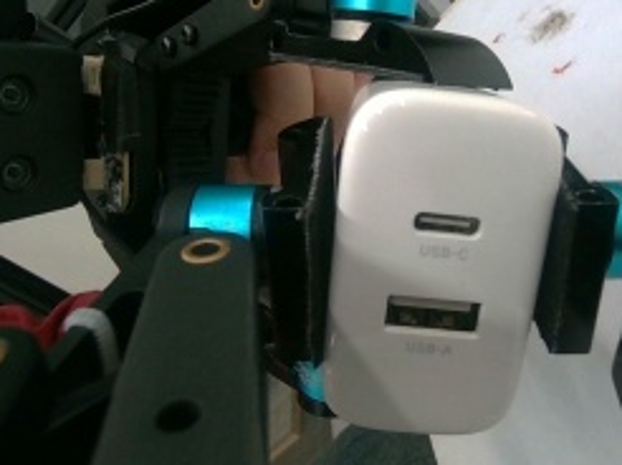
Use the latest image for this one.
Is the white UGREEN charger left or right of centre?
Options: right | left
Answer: right
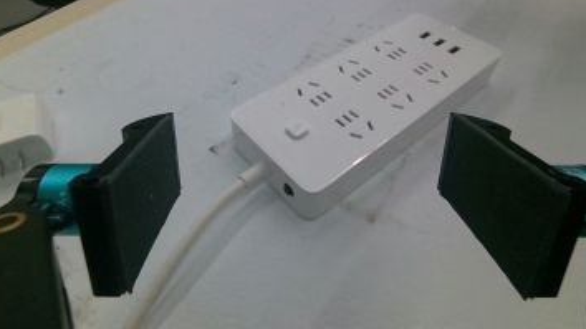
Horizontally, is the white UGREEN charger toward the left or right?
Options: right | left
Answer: left
